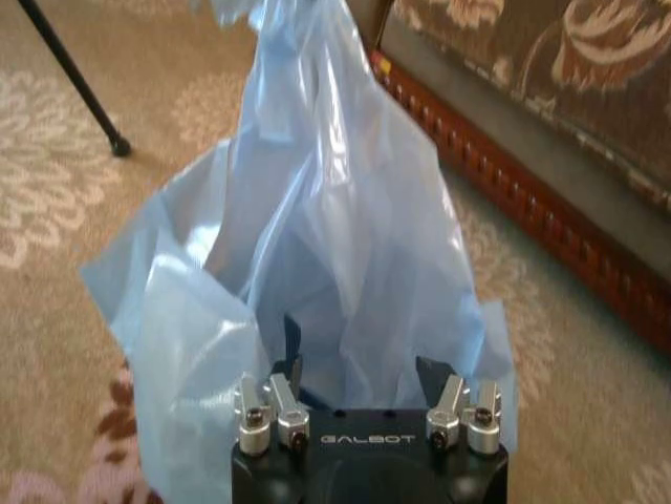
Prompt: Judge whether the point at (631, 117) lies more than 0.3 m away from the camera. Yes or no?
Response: yes

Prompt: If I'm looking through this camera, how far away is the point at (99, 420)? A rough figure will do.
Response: I'd say 0.39 m.

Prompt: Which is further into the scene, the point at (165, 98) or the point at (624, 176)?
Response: I think the point at (165, 98).

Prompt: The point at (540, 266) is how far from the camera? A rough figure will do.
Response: Depth: 0.80 m.

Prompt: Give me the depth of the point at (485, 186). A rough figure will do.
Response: Depth: 0.75 m.

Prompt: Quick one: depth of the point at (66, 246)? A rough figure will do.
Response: 0.51 m, roughly.

